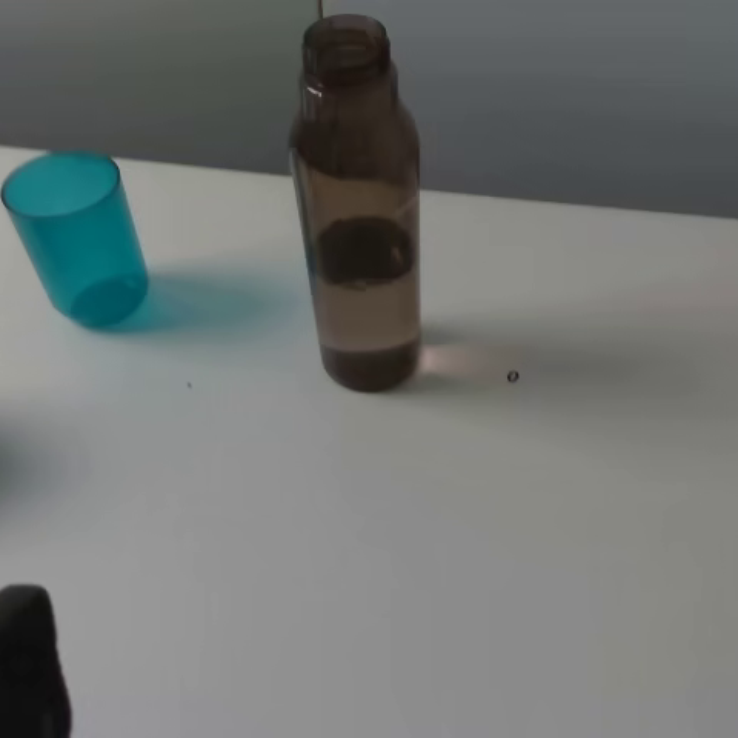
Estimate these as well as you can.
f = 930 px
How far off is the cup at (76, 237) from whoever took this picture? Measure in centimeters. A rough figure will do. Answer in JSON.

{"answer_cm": 52}

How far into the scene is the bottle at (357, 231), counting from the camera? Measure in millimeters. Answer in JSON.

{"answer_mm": 434}

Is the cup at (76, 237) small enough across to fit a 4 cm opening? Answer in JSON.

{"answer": false}

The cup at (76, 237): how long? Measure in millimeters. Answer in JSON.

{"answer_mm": 104}

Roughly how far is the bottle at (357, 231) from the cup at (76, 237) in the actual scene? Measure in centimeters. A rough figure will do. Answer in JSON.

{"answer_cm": 18}

